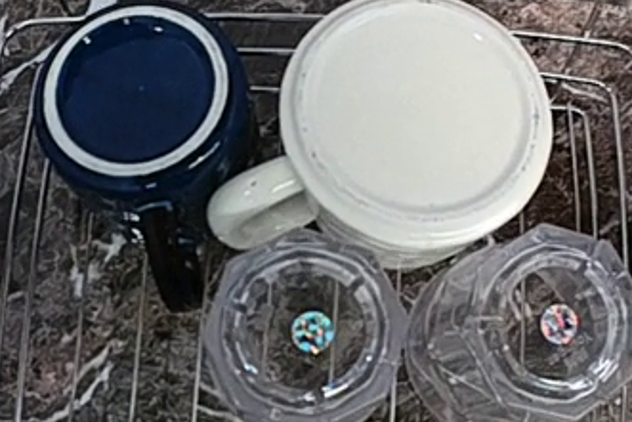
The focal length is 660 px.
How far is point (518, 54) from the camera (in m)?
0.222
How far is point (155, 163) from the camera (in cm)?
22.9
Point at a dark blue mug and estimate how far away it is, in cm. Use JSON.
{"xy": [144, 109], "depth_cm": 23.6}
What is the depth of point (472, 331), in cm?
20.0
